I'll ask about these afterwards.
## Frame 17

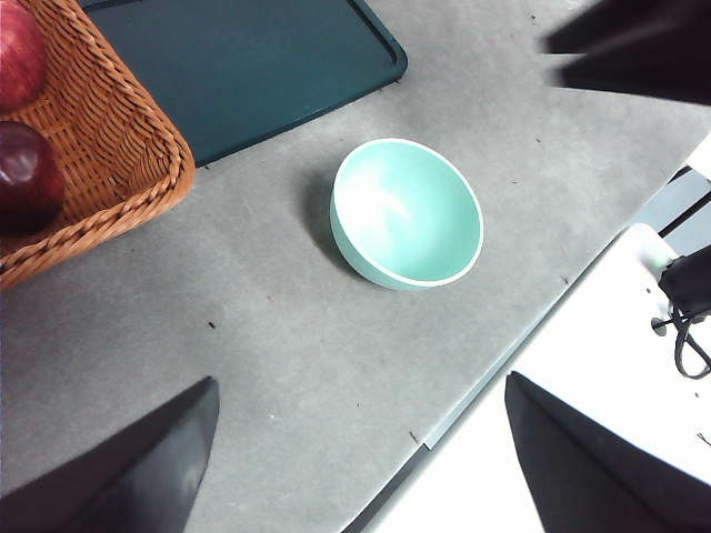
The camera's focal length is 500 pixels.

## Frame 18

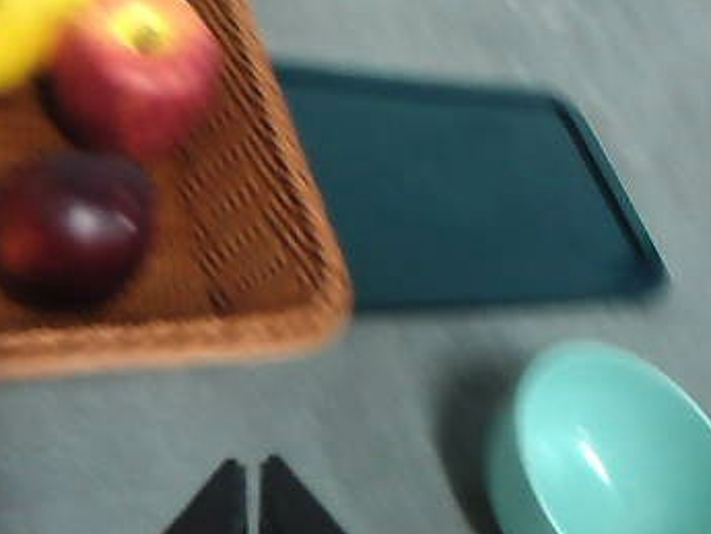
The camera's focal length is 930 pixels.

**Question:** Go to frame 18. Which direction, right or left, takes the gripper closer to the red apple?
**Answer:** Left.

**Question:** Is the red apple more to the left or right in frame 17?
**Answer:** Left.

